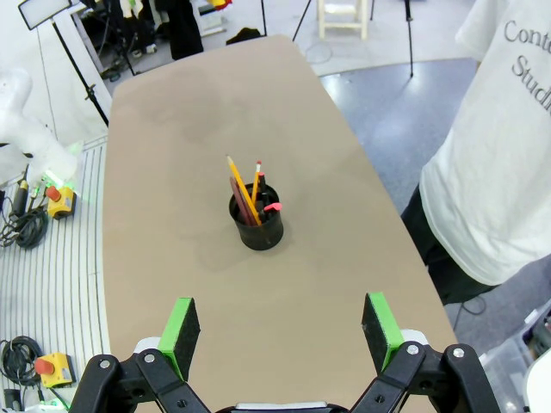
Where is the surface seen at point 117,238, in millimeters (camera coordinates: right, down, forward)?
(-336, 50, 608)

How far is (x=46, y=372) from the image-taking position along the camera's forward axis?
19.95 inches

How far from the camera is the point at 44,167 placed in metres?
0.785

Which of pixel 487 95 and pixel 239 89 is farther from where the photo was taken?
pixel 239 89

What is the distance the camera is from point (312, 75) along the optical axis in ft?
2.630

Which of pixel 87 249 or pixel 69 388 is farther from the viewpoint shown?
pixel 87 249

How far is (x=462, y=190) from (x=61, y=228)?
1052mm

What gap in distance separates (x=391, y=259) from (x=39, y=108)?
1.973 metres

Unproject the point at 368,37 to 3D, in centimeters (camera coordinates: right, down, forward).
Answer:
(86.1, -165.4, 249.7)

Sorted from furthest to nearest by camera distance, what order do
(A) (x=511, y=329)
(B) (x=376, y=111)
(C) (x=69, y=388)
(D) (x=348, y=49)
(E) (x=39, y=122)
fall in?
(D) (x=348, y=49)
(B) (x=376, y=111)
(A) (x=511, y=329)
(E) (x=39, y=122)
(C) (x=69, y=388)

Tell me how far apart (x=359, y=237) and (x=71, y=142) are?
2171mm

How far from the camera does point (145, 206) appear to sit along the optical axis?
64.1 cm

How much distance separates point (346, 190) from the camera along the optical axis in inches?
24.04

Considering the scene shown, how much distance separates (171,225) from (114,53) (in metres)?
3.122

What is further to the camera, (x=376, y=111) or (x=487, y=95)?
(x=376, y=111)

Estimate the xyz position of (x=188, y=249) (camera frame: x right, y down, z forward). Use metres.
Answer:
(-0.167, 0.065, 0.582)

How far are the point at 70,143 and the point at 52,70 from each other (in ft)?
2.089

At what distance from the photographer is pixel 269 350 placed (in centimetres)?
47.9

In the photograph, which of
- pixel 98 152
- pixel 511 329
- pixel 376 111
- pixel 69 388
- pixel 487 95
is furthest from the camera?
pixel 376 111

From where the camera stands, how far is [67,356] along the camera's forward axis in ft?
2.000

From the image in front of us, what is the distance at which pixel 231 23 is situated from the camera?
2.790 meters

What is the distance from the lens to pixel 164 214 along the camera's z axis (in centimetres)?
62.5

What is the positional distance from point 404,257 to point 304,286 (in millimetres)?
189
